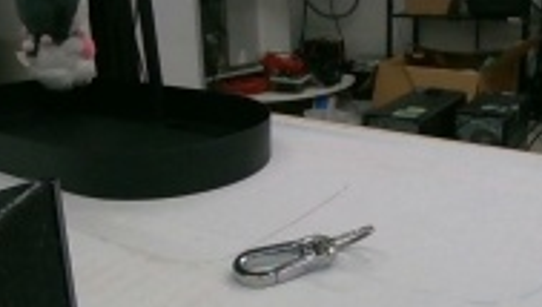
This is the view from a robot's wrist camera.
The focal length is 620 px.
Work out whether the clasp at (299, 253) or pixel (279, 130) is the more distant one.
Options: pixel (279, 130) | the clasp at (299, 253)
pixel (279, 130)
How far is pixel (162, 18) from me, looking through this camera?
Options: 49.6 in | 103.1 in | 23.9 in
103.1 in
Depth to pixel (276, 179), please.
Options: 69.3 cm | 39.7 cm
39.7 cm
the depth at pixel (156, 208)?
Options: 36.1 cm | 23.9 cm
36.1 cm
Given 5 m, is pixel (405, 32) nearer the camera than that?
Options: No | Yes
Yes
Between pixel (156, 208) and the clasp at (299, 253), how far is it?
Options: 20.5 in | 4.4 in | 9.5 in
4.4 in
